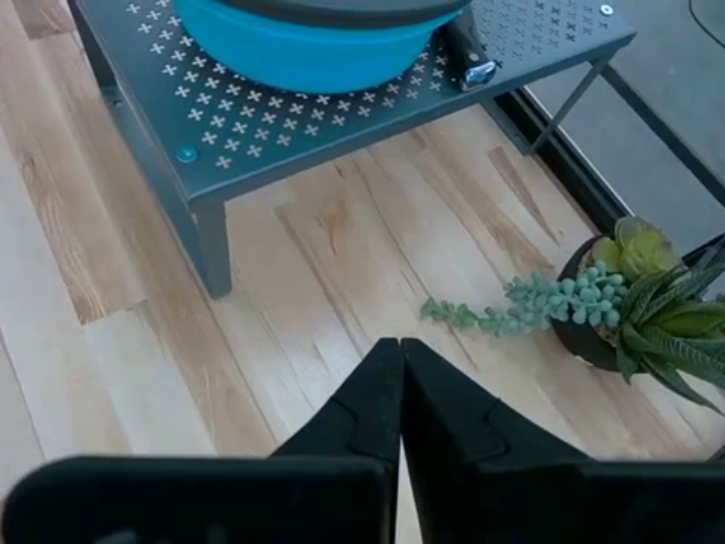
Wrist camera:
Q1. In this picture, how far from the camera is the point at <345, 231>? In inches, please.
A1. 15.2

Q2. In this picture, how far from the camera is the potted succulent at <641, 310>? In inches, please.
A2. 11.8

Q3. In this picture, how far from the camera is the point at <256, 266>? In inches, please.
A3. 14.2

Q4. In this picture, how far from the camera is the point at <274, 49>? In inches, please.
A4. 8.2

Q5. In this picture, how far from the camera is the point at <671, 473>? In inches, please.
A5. 1.4

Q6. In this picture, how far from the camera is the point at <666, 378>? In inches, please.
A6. 11.6

